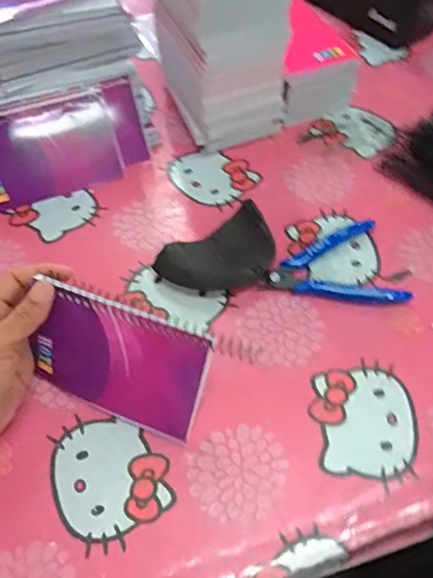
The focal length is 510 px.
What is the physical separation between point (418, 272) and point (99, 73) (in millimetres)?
341

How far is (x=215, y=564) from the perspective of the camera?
1.034 ft

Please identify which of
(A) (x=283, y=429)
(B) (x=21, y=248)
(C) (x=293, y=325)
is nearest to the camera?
(A) (x=283, y=429)

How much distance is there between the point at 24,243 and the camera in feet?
1.51

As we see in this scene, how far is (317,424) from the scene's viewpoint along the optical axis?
36.4cm

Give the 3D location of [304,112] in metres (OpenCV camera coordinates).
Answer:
(0.091, -0.183, 0.534)

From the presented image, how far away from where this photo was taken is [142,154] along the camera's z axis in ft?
1.69

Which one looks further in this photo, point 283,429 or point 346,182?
point 346,182

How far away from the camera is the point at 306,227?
0.47 m

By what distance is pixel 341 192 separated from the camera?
494 mm

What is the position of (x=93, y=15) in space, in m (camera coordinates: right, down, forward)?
(-0.109, -0.242, 0.455)

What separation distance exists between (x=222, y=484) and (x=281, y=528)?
4.6 cm

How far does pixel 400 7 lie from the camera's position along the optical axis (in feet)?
1.95

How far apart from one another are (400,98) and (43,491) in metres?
0.53

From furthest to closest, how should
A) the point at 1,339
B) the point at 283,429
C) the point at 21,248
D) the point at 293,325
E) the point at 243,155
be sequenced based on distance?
the point at 243,155 → the point at 21,248 → the point at 293,325 → the point at 283,429 → the point at 1,339

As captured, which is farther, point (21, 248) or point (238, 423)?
point (21, 248)

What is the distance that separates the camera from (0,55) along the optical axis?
17.56 inches

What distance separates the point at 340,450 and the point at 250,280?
0.15 m

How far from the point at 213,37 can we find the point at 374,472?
1.152 feet

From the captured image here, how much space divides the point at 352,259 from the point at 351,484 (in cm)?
19.0

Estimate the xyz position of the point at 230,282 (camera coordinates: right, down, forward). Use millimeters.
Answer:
(12, -6, 427)

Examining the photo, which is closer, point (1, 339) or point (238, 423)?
point (1, 339)

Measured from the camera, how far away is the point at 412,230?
46.0 centimetres
